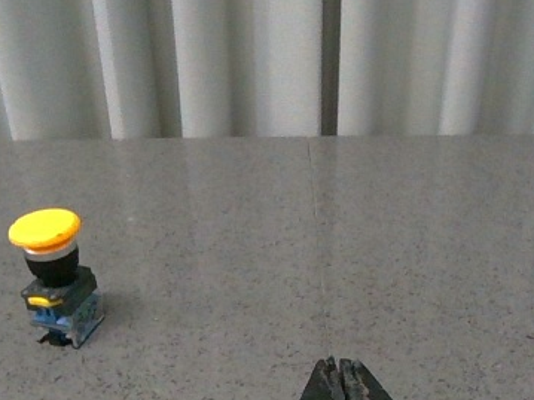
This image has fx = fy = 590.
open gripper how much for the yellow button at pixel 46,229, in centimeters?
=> ~3.8cm
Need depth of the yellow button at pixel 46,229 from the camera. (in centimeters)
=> ~32.3cm
